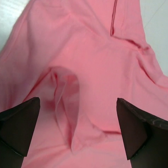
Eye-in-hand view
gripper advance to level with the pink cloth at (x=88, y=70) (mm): 86
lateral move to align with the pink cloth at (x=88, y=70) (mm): right: 15
